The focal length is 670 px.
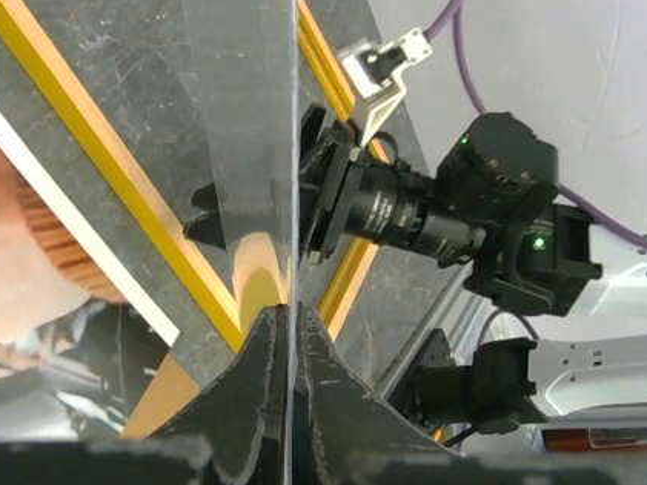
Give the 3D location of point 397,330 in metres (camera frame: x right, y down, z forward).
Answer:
(0.083, 0.101, 0.767)

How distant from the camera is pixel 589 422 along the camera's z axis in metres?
0.896

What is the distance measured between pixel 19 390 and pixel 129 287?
109 mm

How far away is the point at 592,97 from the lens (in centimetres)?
84.0

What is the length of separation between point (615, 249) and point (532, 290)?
0.222 ft

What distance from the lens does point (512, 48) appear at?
2.804 feet

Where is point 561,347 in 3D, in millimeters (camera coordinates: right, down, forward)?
(232, 103, 659)

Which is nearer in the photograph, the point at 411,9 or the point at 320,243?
the point at 320,243

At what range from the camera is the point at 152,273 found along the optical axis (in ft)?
1.581

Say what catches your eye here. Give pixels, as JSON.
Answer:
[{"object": "clear sheet", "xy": [243, 46]}]

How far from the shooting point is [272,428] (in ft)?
0.270

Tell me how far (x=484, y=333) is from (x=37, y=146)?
0.704 metres

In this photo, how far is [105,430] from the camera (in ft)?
1.352

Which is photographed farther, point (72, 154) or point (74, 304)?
point (72, 154)

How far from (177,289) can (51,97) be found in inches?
6.46

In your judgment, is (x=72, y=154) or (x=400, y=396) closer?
(x=72, y=154)

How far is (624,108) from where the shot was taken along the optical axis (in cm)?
83.0

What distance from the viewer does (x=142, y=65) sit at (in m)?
0.511
